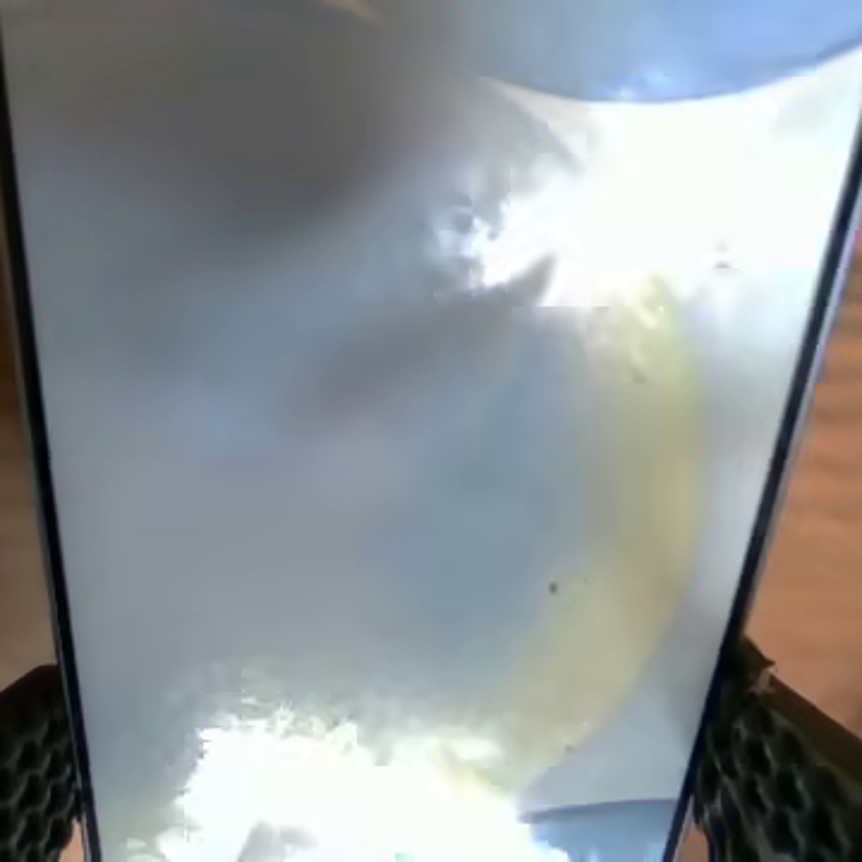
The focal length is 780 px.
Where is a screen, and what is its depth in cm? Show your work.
Position in the image: (429, 432)
Edges: (32, 431), (798, 431)
Apparent size = 798 - 32 = 766 px
Physical size ≈ 7.3 cm
Distance = focal length * physical size / apparent size = 780 * 7.3 / 766 = 7.4 cm
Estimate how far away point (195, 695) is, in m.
0.083
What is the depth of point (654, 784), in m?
0.089
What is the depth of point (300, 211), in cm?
6.6
